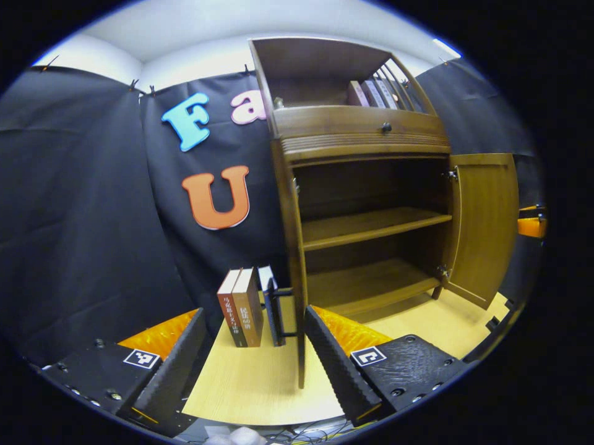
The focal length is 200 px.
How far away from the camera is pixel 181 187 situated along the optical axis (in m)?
0.664

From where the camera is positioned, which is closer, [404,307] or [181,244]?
[404,307]

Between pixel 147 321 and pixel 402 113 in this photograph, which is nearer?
pixel 402 113

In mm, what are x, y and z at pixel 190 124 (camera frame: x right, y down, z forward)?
(-413, -470, 636)

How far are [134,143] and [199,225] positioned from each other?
0.527 meters

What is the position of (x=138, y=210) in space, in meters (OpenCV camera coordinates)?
(-0.611, -0.059, 0.594)

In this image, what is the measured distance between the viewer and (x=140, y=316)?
0.504 meters

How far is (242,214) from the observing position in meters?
0.710

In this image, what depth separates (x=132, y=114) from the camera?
0.529 metres

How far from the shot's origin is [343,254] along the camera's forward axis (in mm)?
790

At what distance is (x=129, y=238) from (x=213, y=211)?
35.9cm

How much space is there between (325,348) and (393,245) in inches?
33.32

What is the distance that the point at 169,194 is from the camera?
65.1 cm

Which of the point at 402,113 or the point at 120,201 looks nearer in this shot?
the point at 402,113

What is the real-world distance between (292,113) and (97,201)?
2.316 ft

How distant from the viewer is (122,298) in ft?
1.502

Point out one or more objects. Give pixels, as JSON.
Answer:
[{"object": "table", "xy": [247, 389]}]

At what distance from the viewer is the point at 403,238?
2.516ft
